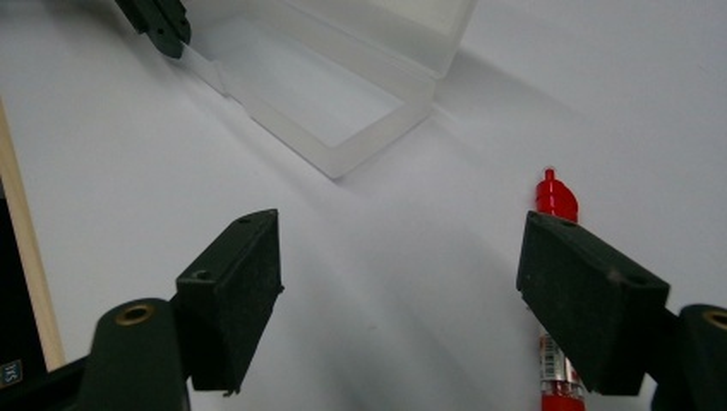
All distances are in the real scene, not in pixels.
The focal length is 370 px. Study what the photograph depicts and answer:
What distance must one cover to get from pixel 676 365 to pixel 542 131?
0.492ft

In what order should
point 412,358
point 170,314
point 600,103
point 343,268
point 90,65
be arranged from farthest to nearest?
1. point 90,65
2. point 600,103
3. point 343,268
4. point 412,358
5. point 170,314

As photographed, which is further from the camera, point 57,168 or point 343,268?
point 57,168

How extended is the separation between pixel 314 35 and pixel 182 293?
0.728 ft

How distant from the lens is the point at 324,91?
21.4 cm

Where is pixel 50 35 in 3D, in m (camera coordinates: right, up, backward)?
(-0.221, 0.121, -0.262)

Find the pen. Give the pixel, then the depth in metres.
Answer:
(554, 199), 0.152 metres

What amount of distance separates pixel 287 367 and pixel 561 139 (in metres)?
0.164

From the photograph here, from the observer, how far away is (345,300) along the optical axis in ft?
0.457

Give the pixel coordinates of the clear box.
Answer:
(343,95)

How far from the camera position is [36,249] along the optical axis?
0.533ft

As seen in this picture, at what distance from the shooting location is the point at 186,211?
16.7 cm

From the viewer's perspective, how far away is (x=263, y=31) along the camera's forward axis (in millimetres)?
254

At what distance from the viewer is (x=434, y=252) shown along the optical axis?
15.0 centimetres

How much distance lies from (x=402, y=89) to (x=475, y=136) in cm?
5.1

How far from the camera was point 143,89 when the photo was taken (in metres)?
0.221

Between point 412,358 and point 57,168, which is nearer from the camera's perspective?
point 412,358

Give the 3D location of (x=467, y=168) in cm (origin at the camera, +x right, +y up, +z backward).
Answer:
(4.9, 1.7, -17.6)

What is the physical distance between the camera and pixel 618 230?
0.154 metres
